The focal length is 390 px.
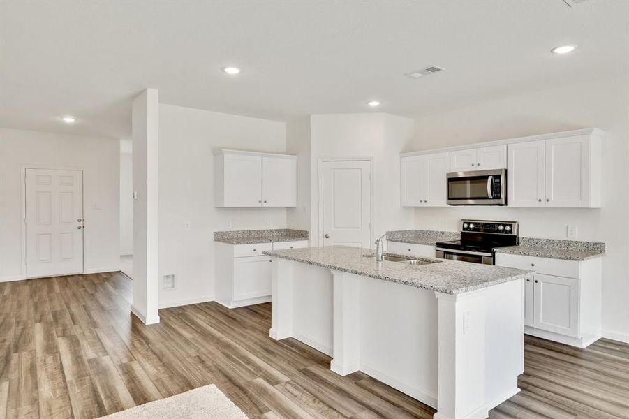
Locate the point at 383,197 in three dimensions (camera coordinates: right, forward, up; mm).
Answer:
(969, 5469, 171)

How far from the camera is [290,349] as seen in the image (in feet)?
11.8

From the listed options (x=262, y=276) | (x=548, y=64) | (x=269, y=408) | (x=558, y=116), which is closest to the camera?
(x=269, y=408)

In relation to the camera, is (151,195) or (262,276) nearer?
(151,195)

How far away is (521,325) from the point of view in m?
2.80

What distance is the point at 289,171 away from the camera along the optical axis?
5.82 metres

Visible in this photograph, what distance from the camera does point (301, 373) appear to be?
3082 millimetres

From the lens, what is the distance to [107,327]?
4.27 metres

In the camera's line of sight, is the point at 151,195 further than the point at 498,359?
Yes

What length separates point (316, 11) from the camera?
8.39 ft

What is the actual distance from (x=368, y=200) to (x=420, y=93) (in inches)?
63.3

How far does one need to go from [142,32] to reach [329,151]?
3090 millimetres

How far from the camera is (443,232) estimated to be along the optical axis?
538 centimetres

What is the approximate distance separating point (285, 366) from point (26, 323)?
3244 millimetres

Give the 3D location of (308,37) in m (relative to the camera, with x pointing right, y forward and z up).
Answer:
(-0.05, 2.95, 1.30)

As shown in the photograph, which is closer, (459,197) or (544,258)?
(544,258)

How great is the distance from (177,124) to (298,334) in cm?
312

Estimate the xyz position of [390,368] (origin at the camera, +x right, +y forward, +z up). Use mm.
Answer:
(559, 2863, -1166)

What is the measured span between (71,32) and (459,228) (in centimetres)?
464

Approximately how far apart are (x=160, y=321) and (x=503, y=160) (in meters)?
4.29

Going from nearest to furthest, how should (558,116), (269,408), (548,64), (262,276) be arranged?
(269,408) < (548,64) < (558,116) < (262,276)

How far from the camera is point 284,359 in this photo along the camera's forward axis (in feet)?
11.0

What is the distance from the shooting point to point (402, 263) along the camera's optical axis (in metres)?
3.12
